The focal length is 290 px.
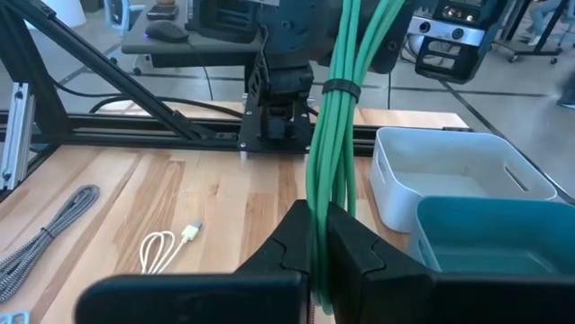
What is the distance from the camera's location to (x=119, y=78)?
0.42 meters

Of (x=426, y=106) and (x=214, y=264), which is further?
(x=426, y=106)

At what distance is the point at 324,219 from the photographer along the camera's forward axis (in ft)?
0.29

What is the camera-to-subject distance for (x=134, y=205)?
1.285 ft

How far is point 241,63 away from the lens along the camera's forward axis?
0.76 meters

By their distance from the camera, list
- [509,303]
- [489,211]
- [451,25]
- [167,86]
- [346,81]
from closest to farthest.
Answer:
[509,303] < [346,81] < [451,25] < [489,211] < [167,86]

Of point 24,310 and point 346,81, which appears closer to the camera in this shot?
point 346,81

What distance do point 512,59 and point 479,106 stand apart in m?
1.56

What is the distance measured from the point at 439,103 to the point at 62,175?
2.94 metres

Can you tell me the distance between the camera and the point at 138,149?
48.7cm

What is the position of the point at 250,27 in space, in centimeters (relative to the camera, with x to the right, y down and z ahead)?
(-2.5, -9.2, 20.0)

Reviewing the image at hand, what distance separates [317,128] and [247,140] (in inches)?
15.28

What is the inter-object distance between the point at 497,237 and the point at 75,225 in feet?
1.69

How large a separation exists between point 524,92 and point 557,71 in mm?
1011

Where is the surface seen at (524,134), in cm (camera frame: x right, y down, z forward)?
(191.5, -21.8, 234.7)

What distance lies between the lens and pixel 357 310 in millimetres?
63

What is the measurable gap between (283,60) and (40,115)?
379 mm

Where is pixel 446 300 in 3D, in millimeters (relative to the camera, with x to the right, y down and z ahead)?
(20, 17, 36)

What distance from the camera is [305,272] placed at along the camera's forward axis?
5.8cm

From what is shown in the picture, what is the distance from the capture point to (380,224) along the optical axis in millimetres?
390

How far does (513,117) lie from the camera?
2.57 metres

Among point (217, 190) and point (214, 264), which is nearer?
point (214, 264)

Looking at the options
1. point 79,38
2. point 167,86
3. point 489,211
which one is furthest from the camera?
point 167,86
